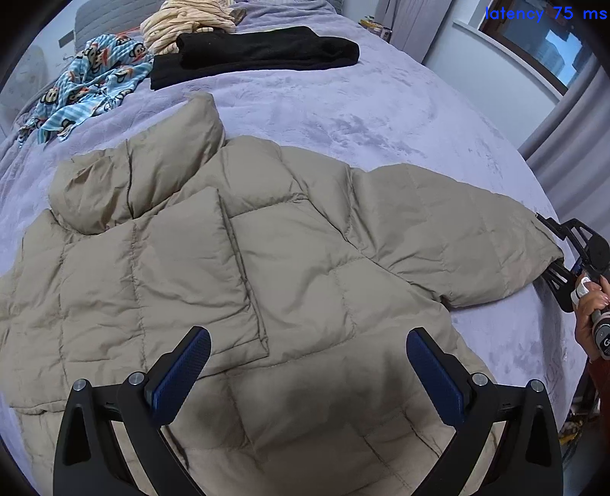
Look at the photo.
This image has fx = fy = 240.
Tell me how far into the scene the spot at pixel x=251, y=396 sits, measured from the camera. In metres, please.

0.141

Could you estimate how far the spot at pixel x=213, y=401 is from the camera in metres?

0.135

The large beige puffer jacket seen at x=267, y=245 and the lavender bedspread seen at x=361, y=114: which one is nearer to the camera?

large beige puffer jacket

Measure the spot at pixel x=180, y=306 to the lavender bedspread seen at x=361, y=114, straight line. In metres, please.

0.357

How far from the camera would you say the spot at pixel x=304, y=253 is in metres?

0.182

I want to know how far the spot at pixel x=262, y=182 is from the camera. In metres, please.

0.196

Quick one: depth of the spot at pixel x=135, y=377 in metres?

0.062

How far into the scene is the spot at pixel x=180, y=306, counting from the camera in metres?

0.153

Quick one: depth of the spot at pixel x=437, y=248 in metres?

0.196

